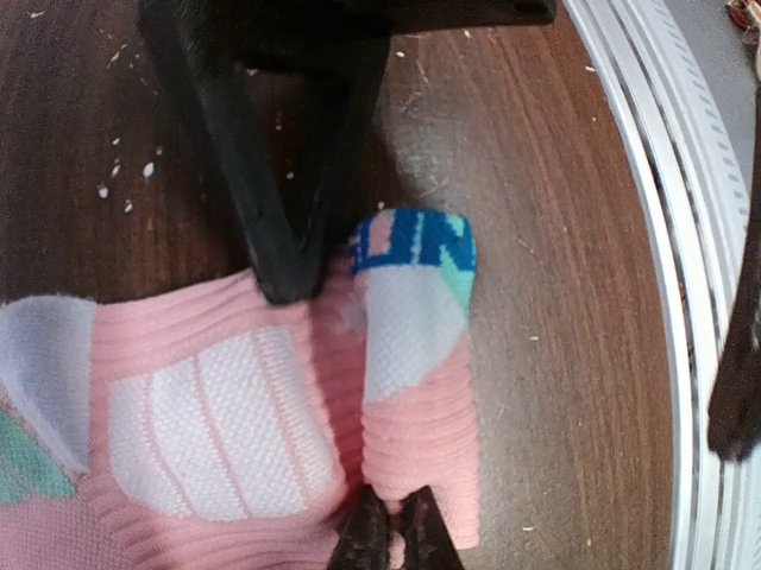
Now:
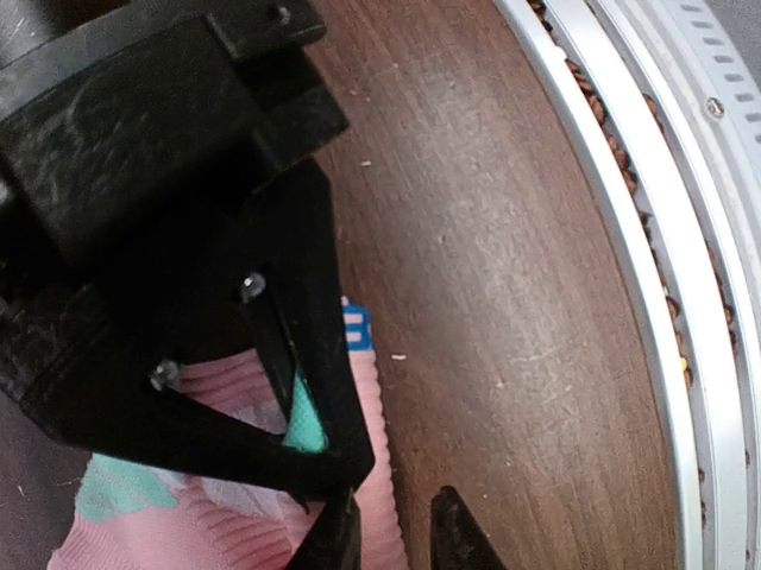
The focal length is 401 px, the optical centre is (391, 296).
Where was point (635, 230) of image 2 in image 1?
[687, 415]
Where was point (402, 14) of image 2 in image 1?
[570, 165]
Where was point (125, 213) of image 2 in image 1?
moved
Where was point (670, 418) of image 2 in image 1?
[675, 553]
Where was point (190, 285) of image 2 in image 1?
moved
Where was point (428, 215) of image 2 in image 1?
[573, 399]
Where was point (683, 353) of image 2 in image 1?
[692, 506]
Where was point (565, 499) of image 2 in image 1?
out of view
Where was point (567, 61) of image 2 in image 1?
[672, 255]
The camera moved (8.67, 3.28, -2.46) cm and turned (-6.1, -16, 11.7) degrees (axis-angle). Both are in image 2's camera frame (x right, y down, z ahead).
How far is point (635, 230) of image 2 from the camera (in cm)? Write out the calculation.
Same point in image 1: (687, 415)
Lens distortion: too large to triangulate
Estimated depth ≈ 12.7 cm
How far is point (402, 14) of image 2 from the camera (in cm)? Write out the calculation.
Same point in image 1: (570, 165)
Lens distortion: too large to triangulate
Estimated depth ≈ 13.4 cm
